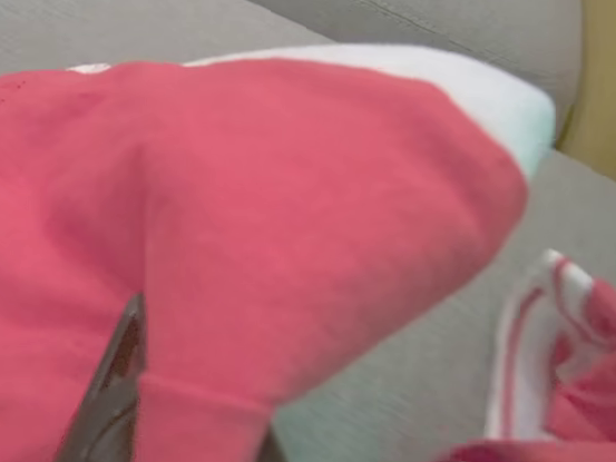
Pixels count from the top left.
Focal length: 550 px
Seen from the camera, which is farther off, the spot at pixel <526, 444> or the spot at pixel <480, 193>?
The spot at pixel <526, 444>
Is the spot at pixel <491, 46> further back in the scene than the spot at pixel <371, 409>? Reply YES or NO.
YES
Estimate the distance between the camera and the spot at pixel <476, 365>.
212 mm
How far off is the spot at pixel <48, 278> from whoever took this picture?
104 mm
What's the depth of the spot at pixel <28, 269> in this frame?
104 mm
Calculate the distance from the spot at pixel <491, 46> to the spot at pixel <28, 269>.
482 mm
